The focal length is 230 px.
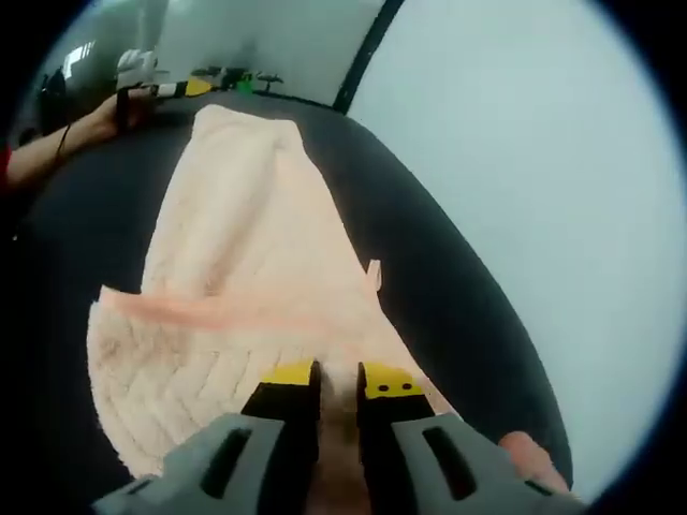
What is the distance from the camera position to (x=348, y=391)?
0.366 ft

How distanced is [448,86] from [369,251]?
433 mm

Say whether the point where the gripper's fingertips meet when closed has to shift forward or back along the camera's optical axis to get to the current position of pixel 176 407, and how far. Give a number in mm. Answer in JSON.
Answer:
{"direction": "back", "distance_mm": 53}

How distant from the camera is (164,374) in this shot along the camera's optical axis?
0.274 ft

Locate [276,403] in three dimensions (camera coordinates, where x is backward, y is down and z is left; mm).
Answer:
(-69, 55, 25)

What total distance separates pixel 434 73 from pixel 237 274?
573 millimetres

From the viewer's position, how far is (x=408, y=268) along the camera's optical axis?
229 millimetres

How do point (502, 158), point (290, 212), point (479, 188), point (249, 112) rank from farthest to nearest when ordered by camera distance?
point (249, 112) → point (479, 188) → point (502, 158) → point (290, 212)

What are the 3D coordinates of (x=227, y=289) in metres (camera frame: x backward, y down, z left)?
(-0.136, 0.022, 0.077)

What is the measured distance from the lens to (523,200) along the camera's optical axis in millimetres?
254

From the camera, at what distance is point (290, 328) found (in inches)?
5.12

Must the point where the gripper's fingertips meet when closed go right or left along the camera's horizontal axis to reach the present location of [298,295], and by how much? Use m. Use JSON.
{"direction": "left", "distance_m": 0.042}

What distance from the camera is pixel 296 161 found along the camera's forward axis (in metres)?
0.268

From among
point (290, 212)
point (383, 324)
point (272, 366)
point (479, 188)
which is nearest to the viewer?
point (272, 366)

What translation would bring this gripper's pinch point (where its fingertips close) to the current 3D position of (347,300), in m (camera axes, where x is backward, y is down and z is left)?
(-0.028, -0.024, 0.008)

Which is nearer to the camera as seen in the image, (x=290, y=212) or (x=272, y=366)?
(x=272, y=366)

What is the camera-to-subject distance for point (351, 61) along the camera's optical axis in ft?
2.031

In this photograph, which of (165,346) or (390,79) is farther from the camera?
(390,79)

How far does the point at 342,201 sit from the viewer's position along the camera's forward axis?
0.269m

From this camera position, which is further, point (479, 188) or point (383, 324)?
point (479, 188)

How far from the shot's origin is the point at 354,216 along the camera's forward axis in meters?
0.255

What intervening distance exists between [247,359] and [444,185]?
43.1 cm

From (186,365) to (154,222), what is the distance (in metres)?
0.126

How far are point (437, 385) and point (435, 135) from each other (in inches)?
17.99

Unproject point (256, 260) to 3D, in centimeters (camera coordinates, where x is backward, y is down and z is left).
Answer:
(-16.0, 0.3, 6.4)

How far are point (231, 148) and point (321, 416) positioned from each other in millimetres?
292

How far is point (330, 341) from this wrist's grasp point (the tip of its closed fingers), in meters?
0.019
